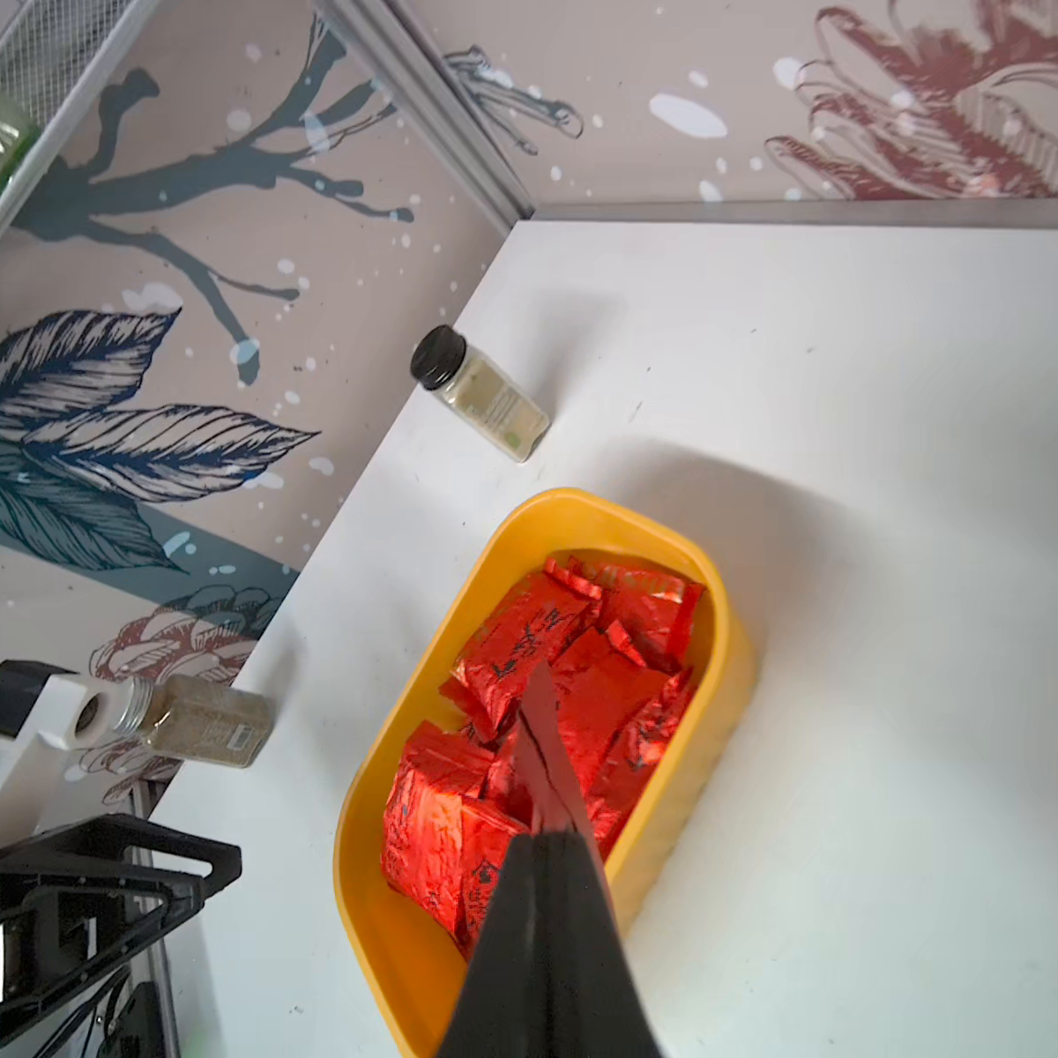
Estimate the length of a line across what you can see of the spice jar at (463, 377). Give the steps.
Actual size ≈ 10.9 cm
Opposite edges: (420, 343), (539, 439)
Size in pixels = √((539 - 420)² + (439 - 343)²) = 153 px
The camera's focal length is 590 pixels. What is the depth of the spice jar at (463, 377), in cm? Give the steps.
Depth = focal length · actual size / size in pixels = 590 · 10.9 / 153 = 42.0 cm
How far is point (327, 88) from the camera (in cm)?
53.9
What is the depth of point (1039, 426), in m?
0.259
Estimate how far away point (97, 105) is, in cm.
46.2
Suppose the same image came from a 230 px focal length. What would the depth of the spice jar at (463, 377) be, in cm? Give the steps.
Depth = focal length · actual size / size in pixels = 230 · 10.9 / 153 = 16.4 cm
